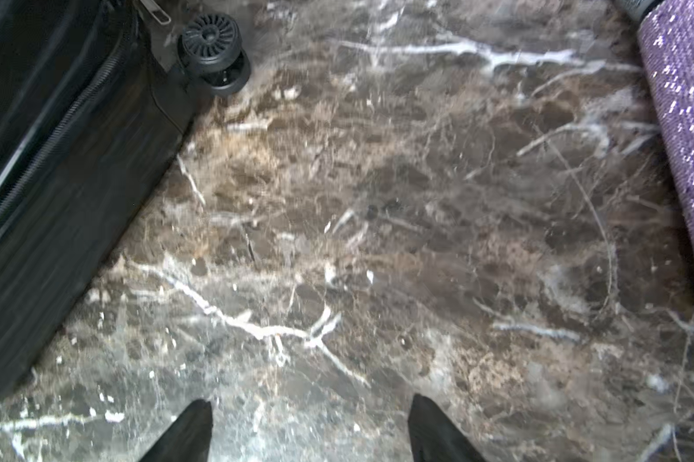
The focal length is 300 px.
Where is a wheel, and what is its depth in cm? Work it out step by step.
Position in the image: (211, 40)
Edges: (177, 45), (241, 42)
Apparent span = √((241 - 177)² + (45 - 42)²) = 64 px
True span ≈ 6.1 cm
Distance from the camera = focal length × true span / apparent span = 300 × 6.1 / 64 = 28.6 cm
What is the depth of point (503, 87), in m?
0.235
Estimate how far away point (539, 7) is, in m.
0.245
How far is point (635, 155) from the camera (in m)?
0.201
